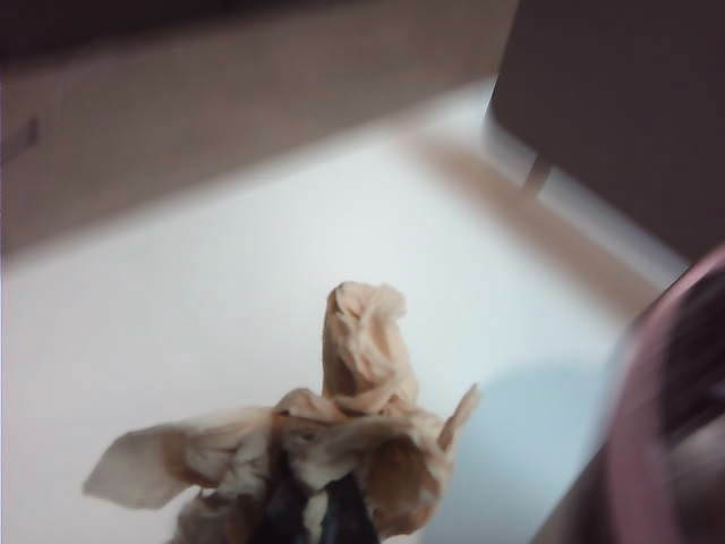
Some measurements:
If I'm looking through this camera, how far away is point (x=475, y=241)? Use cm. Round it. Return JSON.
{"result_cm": 62}
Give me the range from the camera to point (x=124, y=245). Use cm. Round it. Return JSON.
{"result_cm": 56}
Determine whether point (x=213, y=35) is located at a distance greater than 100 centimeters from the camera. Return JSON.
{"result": true}
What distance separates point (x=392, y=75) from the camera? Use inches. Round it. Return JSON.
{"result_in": 94}
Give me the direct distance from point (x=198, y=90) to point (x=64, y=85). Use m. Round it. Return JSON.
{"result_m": 0.52}
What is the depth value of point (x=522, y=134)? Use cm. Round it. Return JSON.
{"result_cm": 65}
